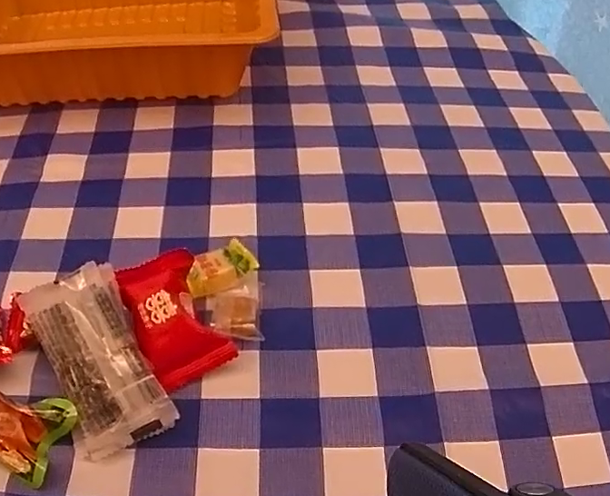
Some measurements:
**Need to know the nearer one: the point at (496,177) or the point at (525,304).**
point at (525,304)

**Which object has the greater depth, the point at (243,252) or the point at (7,144)?**
point at (7,144)

**What's the camera depth reading for the point at (479,280)? (in centimeters) Leave out the unit.**
37.5

**Find the distance between the point at (116,328) and the camera. (in centimeters) Leave out the unit.**
30.1

**So how far away from us is the point at (241,163) in this picture? (in centimeters) Leave out the unit.**
44.0

**What is the true 3D distance from the point at (116,328) to the point at (496,177)? (in centimeters) Leave out the unit.**
27.1

